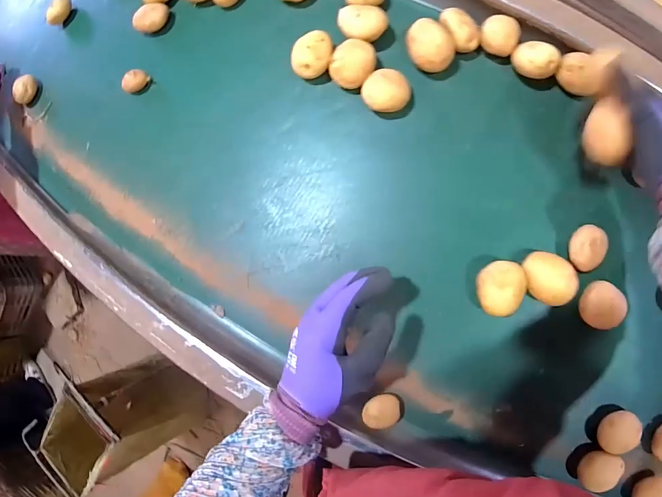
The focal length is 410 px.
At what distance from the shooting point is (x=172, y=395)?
100.4cm

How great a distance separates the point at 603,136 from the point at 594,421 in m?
0.335

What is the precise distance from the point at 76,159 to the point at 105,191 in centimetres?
8.9

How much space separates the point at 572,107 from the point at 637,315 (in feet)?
0.882

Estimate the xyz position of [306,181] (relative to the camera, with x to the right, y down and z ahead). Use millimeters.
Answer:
(-29, -76, 472)

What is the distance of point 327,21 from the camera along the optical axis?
475 millimetres

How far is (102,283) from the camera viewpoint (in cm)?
46.6

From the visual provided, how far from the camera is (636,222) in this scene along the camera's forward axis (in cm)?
39.9

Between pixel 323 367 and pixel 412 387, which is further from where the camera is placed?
pixel 412 387

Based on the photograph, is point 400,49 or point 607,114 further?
point 400,49

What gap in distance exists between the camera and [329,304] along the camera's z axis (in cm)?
34.6

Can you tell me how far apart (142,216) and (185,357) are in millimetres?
193

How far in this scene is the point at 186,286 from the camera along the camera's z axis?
49.4 cm

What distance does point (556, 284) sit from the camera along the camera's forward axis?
1.252ft

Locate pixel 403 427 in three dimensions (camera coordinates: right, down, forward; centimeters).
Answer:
(7.6, 20.3, 43.1)

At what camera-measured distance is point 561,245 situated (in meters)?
0.417

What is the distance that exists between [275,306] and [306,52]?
0.963ft

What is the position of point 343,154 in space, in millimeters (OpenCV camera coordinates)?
(13, -108, 466)

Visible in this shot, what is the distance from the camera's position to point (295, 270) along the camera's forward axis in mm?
473

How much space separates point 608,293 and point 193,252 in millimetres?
484
